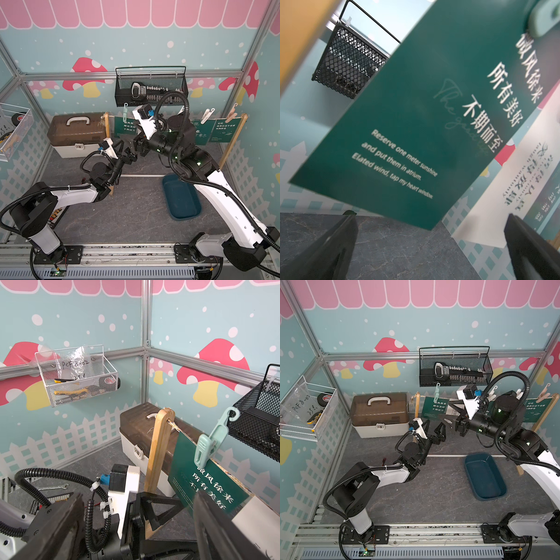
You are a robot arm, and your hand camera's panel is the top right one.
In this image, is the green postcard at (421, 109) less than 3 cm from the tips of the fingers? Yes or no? no
